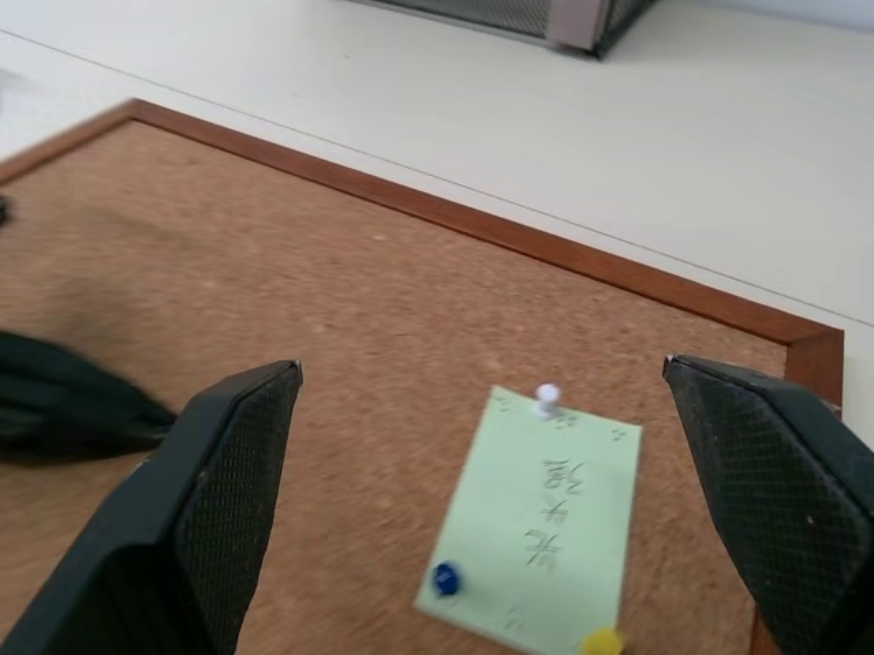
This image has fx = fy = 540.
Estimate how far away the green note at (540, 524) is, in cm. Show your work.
True size ≈ 5.0 cm
Endpoints: (455, 496), (625, 553)
Apparent size = sqrt((625 - 455)^2 + (553 - 496)^2) = 179 px
Distance from the camera = focal length * true size / apparent size = 540 * 5.0 / 179 = 15.1 cm
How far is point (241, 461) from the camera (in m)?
0.073
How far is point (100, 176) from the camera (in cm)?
27.2
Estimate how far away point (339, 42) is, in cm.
41.5
